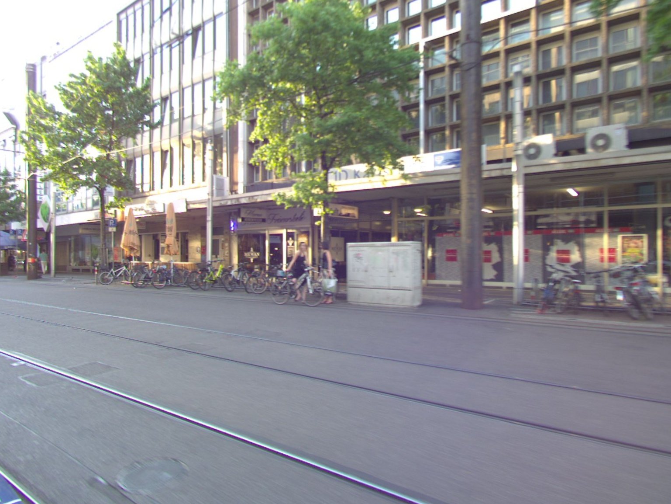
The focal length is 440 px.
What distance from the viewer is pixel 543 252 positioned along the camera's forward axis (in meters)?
14.1

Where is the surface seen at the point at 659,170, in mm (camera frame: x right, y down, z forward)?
(8689, -2128, 11951)

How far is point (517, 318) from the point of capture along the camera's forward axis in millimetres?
9139

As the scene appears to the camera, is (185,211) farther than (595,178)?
Yes

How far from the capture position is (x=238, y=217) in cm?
1903

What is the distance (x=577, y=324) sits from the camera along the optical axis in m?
8.43

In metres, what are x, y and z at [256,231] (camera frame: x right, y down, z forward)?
(-3.84, -1.00, 21.07)

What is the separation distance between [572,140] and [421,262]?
19.7ft

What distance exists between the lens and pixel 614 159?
10927 millimetres

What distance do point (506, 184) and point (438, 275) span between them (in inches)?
154

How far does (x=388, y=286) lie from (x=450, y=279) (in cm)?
527

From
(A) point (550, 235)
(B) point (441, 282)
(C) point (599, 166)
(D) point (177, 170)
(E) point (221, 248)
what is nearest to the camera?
(C) point (599, 166)

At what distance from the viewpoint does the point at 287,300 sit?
11889 millimetres

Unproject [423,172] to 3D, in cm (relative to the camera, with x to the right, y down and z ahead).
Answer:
(267, -238, 1340)

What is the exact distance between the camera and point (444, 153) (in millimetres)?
13977

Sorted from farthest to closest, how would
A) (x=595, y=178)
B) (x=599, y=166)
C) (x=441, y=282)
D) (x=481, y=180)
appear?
(x=441, y=282) → (x=595, y=178) → (x=599, y=166) → (x=481, y=180)

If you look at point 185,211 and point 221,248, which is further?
point 221,248

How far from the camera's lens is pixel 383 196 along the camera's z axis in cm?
1649

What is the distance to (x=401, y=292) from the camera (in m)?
11.1

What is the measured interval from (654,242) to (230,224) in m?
17.2

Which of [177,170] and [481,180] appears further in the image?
[177,170]

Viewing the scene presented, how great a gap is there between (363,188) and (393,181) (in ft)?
3.58

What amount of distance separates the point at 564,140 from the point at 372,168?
5707 millimetres
